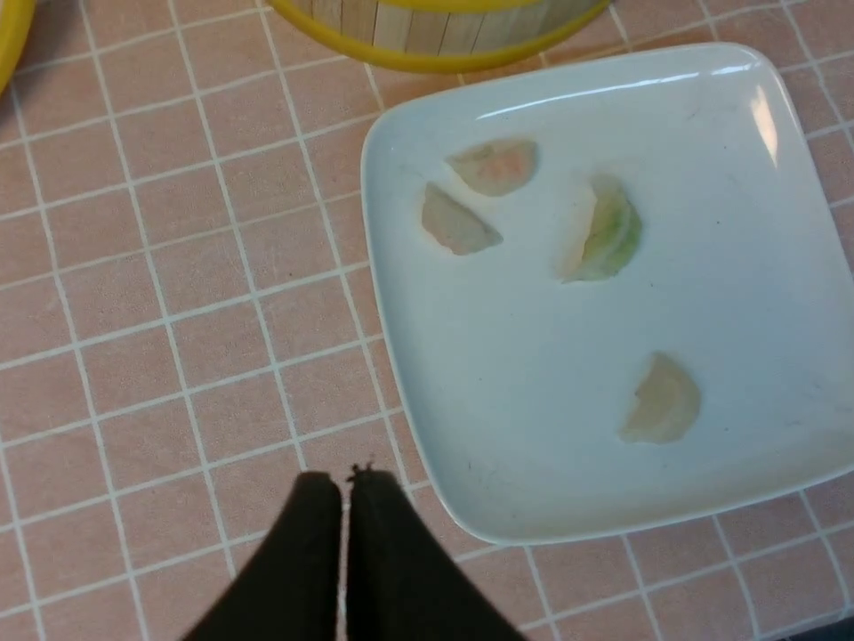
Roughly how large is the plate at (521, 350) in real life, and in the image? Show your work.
Actual size ≈ 24.0 cm
Opposite edges: (562, 67), (676, 521)
Size in the image = sqrt((676 - 562)^2 + (521 - 67)^2) = 468 px
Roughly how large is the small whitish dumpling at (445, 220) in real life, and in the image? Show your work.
Actual size ≈ 3.9 cm
Opposite edges: (423, 204), (484, 248)
Size in the image = sqrt((484 - 423)^2 + (248 - 204)^2) = 75 px
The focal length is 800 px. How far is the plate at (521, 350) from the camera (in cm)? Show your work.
Distance from the camera = focal length * actual size / size in the image = 800 * 24.0 / 468 = 41.0 cm
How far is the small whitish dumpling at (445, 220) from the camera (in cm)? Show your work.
Distance from the camera = focal length * actual size / size in the image = 800 * 3.9 / 75 = 41.6 cm
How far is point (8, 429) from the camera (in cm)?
40.3
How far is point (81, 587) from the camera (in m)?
0.39
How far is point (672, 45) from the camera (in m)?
0.43
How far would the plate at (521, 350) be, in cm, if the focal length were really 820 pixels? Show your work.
Distance from the camera = focal length * actual size / size in the image = 820 * 24.0 / 468 = 42.1 cm
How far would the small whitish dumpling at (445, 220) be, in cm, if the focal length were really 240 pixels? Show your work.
Distance from the camera = focal length * actual size / size in the image = 240 * 3.9 / 75 = 12.5 cm
